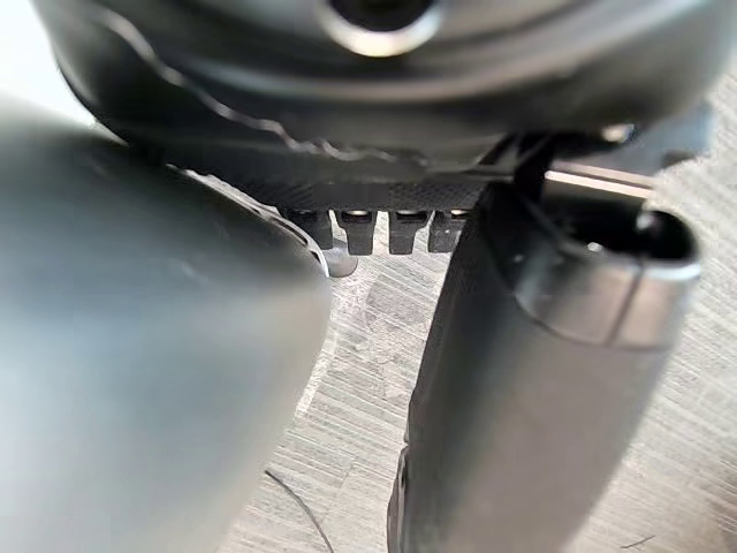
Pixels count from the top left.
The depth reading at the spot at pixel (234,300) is 69 mm.
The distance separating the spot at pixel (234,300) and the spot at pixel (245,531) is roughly 847 mm.
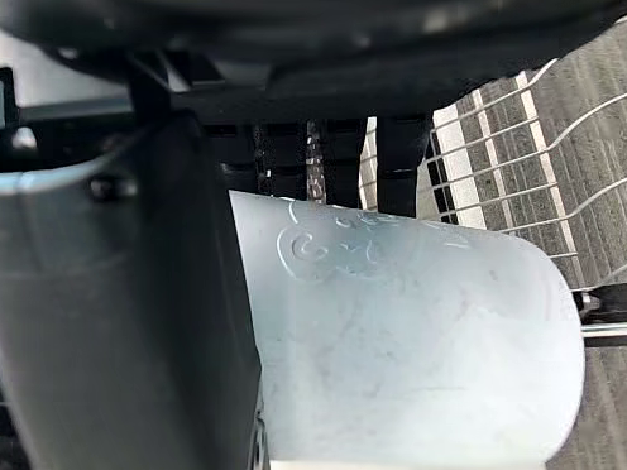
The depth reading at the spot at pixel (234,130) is 106 mm.
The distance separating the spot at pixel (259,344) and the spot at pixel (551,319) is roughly 77 mm.
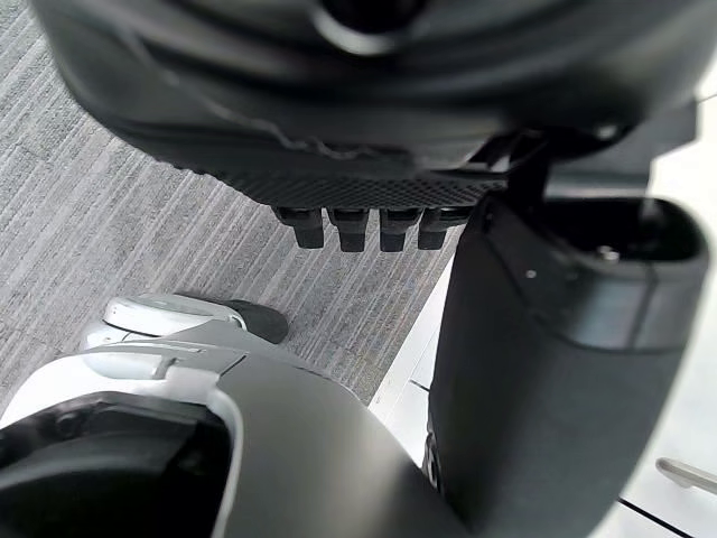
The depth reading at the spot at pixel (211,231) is 530 mm.
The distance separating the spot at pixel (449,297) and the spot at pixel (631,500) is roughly 256 mm.
